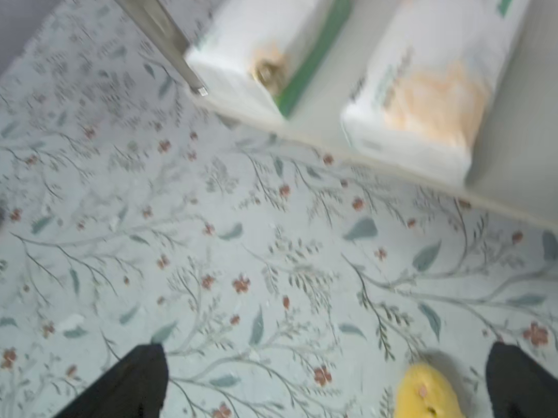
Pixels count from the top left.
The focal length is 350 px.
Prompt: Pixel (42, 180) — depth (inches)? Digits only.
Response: 19.7

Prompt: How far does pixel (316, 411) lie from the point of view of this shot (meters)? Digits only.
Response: 0.286

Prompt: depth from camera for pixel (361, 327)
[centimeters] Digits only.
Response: 29.3

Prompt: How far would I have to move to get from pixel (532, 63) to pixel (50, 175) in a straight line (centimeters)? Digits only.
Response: 56.2

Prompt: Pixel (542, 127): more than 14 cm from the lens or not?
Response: Yes.

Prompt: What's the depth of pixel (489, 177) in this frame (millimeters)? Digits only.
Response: 228

